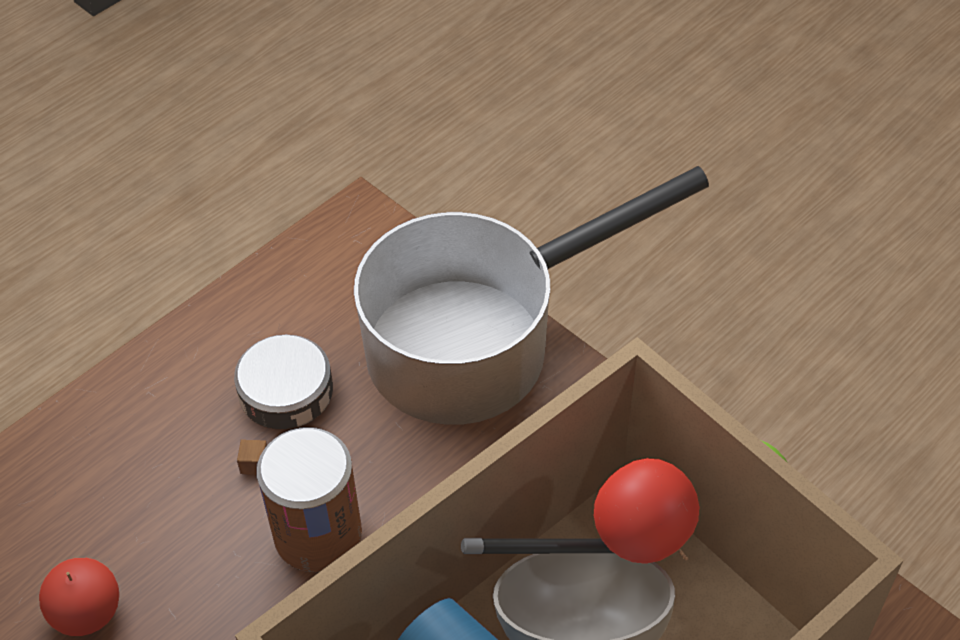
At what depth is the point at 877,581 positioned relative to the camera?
0.98m

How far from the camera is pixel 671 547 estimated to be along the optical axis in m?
1.02

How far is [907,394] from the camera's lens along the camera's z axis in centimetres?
205.6

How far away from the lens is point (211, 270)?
2.22 m

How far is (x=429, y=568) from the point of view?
1082 mm

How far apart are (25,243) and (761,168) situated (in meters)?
1.19

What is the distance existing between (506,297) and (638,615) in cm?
39.0

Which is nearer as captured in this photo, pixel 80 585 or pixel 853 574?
pixel 853 574

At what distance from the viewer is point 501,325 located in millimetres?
1332

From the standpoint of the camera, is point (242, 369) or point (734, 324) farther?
point (734, 324)

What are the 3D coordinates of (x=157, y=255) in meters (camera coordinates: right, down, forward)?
(-0.504, -0.101, 2.240)

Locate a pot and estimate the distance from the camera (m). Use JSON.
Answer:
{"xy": [473, 305], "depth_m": 1.348}

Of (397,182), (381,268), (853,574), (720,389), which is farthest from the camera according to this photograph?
(397,182)

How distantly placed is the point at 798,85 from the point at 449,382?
1.44m

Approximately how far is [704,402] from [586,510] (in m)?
0.19

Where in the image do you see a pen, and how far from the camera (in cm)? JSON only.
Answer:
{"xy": [534, 546], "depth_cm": 104.8}

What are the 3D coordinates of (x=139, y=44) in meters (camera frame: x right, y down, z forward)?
(-0.605, -0.490, 2.547)

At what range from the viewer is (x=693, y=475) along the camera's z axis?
1.14 m

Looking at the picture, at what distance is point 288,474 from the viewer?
3.644ft
